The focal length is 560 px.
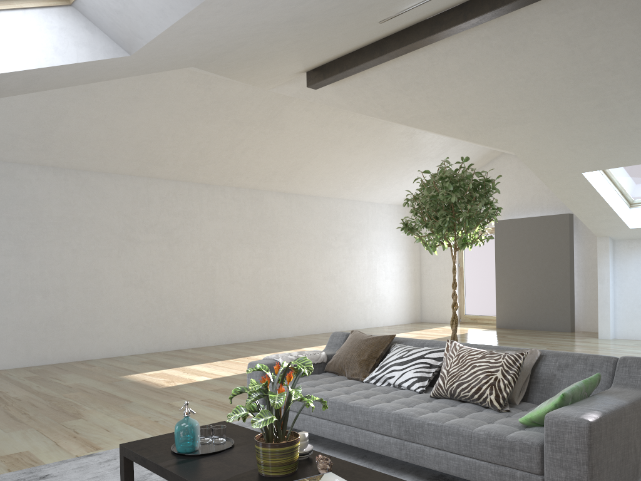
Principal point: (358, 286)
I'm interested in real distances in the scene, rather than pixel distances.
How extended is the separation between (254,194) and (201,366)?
3911 millimetres

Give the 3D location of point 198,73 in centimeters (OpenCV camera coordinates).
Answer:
(-197, -262, 684)

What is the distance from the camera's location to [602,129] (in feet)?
21.5

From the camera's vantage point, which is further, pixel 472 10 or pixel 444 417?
pixel 472 10

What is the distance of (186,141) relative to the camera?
26.7 feet

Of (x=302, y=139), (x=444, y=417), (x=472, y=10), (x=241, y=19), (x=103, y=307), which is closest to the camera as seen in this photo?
(x=444, y=417)

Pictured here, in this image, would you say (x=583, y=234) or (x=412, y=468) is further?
(x=583, y=234)

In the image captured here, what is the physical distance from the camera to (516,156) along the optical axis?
37.9ft

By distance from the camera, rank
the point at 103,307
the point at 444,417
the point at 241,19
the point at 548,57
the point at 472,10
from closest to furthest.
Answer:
1. the point at 444,417
2. the point at 241,19
3. the point at 472,10
4. the point at 548,57
5. the point at 103,307

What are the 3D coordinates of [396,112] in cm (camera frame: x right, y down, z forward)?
(49, -228, 727)

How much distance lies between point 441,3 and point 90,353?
6.69 m

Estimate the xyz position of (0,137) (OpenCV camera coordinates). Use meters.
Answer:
(-4.48, -1.86, 6.93)

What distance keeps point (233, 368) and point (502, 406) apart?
4.77 meters

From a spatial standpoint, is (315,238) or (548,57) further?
(315,238)

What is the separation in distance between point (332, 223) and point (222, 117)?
4.04 m

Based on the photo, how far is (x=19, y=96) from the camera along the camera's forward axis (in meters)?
6.37

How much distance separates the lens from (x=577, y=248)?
420 inches

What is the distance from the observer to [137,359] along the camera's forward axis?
8.13m

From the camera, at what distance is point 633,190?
8415 millimetres

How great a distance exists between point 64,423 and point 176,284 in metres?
4.75

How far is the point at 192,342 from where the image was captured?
9297 millimetres

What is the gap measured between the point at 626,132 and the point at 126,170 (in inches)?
272

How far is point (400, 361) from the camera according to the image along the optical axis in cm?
369
